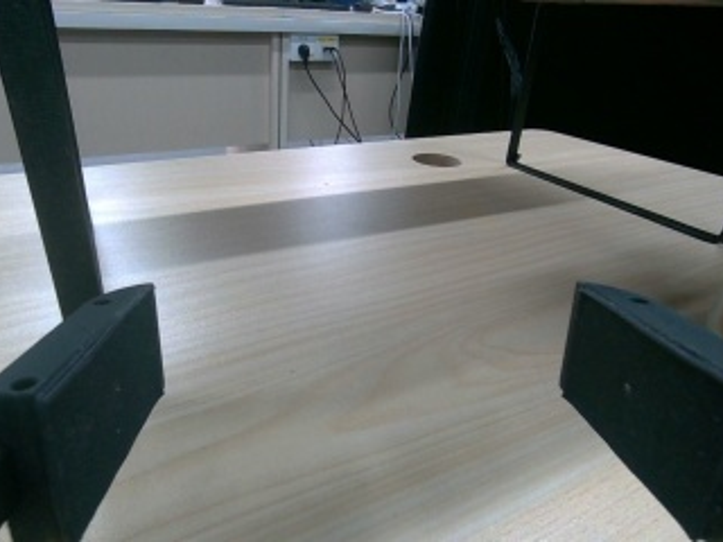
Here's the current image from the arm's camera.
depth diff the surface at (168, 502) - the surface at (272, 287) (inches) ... -3.4
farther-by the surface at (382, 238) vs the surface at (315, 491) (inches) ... 5.2
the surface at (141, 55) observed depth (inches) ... 42.9
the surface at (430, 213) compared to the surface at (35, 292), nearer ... surface at (35, 292)
